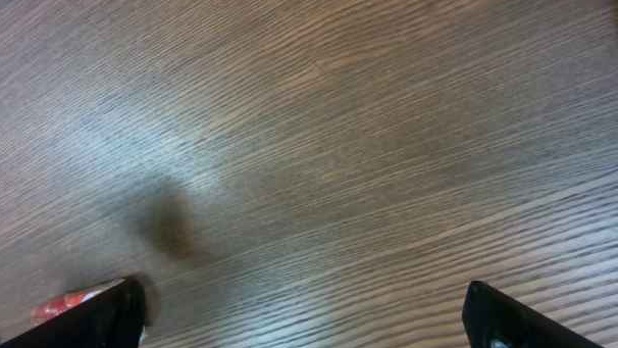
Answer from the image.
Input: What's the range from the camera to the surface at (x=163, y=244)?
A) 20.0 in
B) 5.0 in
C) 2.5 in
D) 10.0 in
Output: D
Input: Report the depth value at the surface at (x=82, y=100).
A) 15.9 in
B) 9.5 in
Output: B
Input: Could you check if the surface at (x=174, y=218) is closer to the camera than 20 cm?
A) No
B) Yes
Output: A
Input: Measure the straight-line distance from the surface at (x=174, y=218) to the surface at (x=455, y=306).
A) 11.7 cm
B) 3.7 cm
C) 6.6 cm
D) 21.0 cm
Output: D
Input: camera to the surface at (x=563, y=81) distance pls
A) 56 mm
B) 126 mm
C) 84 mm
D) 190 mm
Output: D
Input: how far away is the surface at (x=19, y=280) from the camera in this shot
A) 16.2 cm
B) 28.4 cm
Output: B
